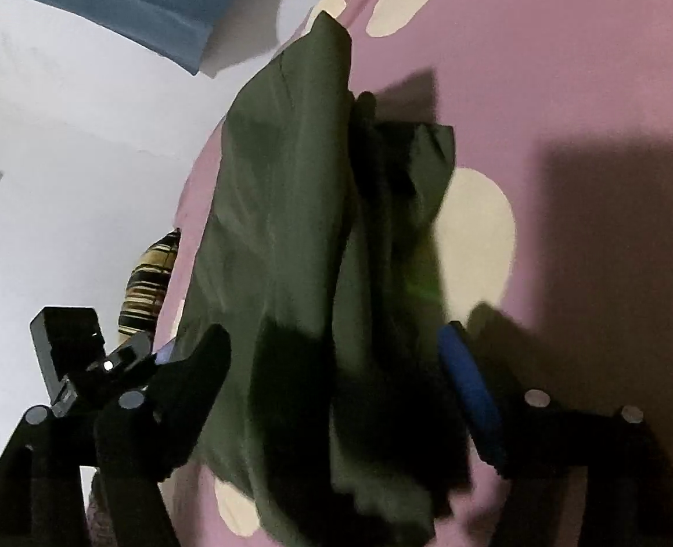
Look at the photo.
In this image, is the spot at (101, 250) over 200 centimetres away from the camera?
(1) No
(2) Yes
(1) No
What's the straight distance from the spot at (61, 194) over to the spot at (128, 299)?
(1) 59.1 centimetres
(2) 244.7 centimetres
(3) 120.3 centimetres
(1) 59.1 centimetres
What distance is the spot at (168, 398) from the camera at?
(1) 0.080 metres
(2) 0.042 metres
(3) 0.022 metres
(1) 0.080 metres
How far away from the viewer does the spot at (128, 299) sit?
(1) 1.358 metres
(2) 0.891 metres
(2) 0.891 metres
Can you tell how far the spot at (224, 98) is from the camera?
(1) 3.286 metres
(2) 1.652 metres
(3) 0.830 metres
(3) 0.830 metres
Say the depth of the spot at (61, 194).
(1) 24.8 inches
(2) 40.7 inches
(2) 40.7 inches
